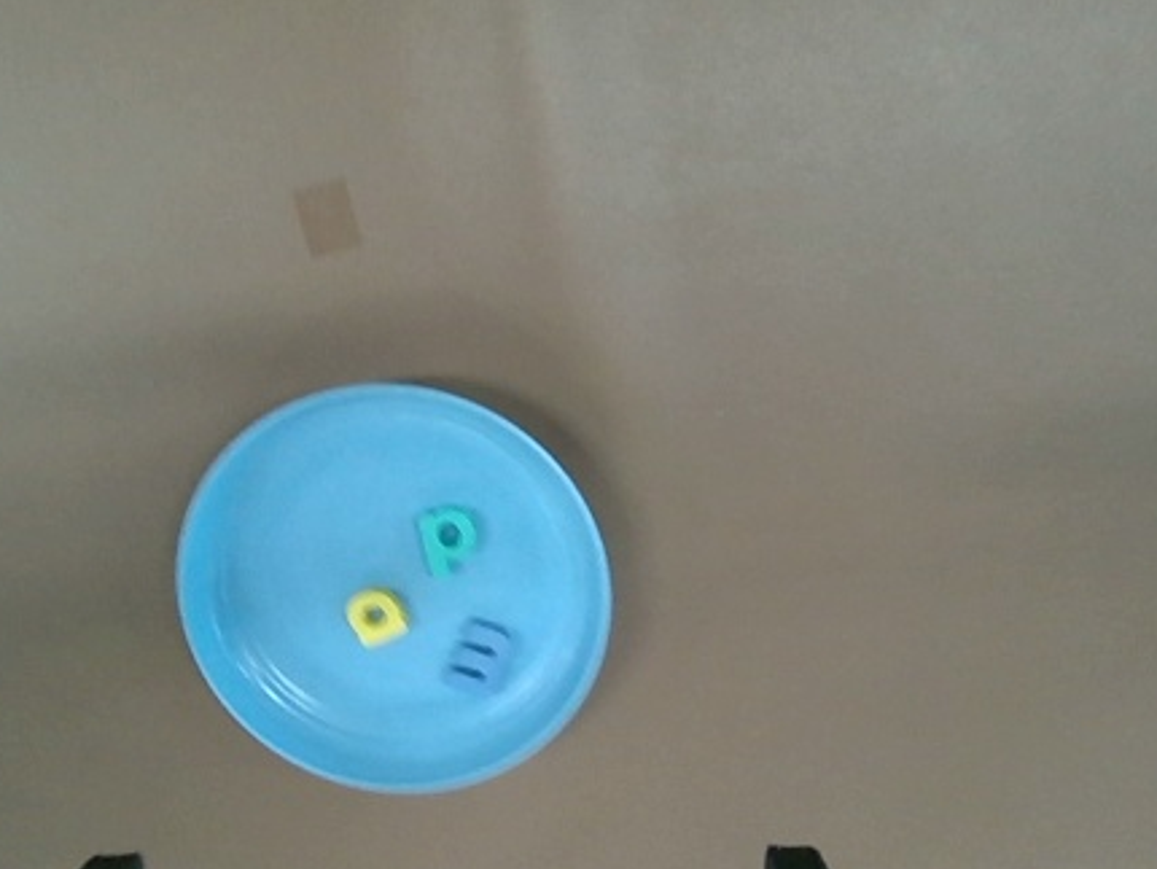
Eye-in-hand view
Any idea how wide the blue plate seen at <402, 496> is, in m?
0.198 m

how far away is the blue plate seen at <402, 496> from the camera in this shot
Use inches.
19.0 in

